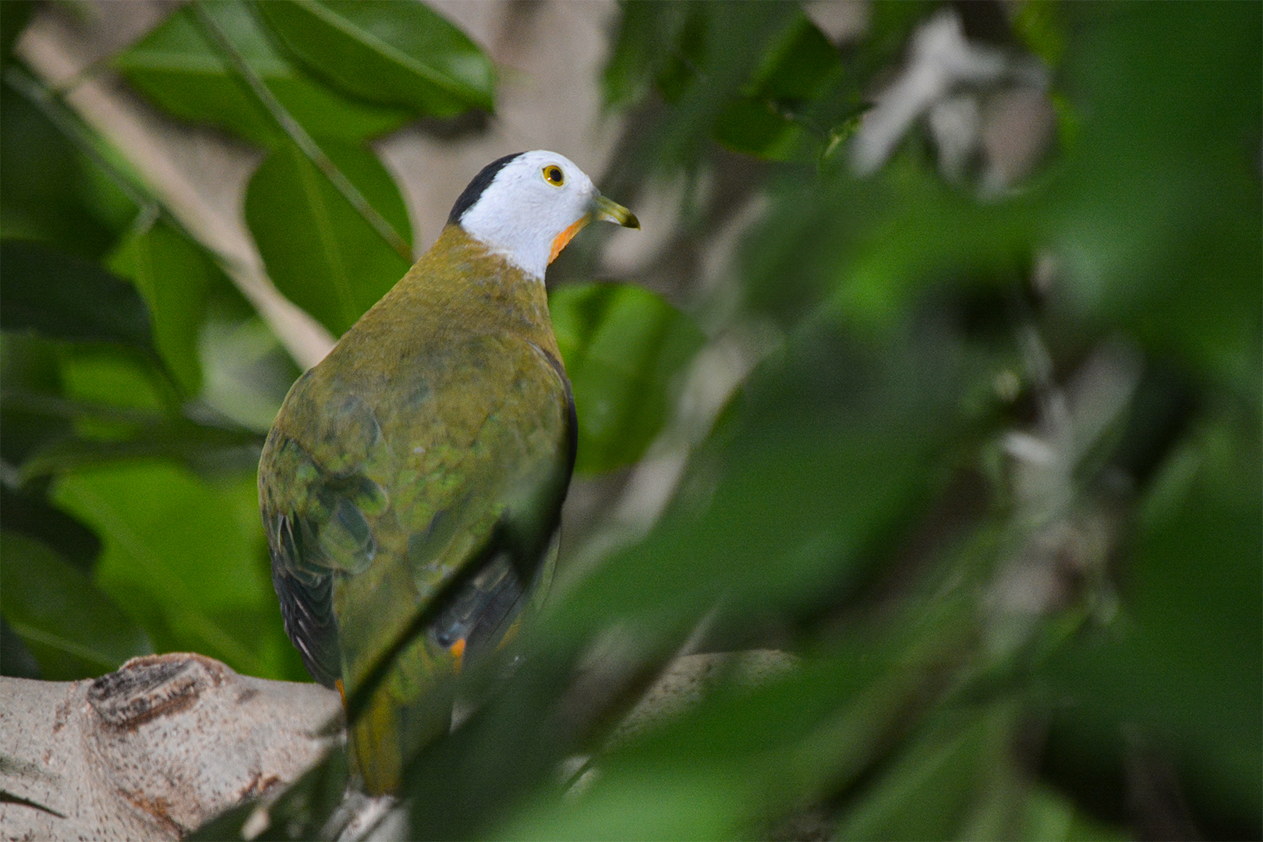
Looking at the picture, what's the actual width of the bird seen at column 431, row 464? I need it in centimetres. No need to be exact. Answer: Around 10 cm.
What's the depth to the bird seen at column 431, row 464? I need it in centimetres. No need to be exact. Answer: Around 51 cm.
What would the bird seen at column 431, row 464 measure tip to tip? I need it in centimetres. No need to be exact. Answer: Around 23 cm.
